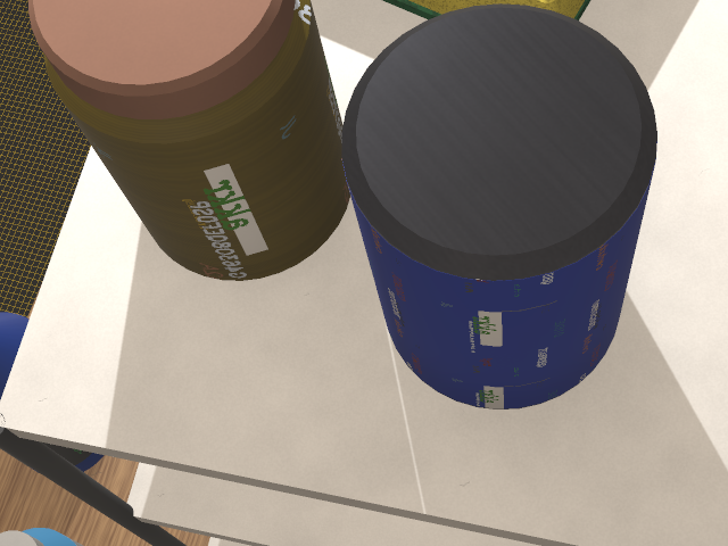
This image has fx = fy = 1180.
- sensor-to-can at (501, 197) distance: 27 centimeters.
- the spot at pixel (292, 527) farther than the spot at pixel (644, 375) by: 14 centimeters.
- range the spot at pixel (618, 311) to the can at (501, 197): 8 centimeters.
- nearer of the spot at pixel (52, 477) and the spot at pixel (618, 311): The spot at pixel (618, 311).
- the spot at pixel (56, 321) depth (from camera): 39 centimeters.
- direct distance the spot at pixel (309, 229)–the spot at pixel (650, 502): 13 centimeters.
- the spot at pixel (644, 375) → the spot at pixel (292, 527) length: 19 centimeters.
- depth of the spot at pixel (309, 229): 37 centimeters.
